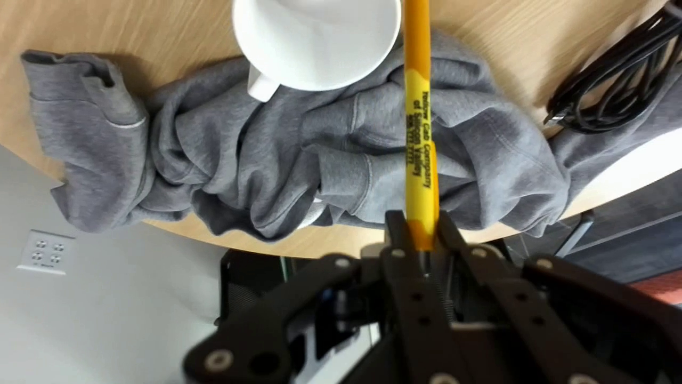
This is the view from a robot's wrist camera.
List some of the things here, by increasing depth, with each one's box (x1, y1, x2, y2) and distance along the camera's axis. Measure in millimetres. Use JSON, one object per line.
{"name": "white mug", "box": [233, 0, 401, 102], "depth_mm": 266}
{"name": "gray sweatshirt", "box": [22, 33, 680, 241], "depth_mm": 326}
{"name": "black cable", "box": [545, 0, 682, 134], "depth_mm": 365}
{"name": "white power outlet", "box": [17, 230, 75, 275], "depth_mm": 1176}

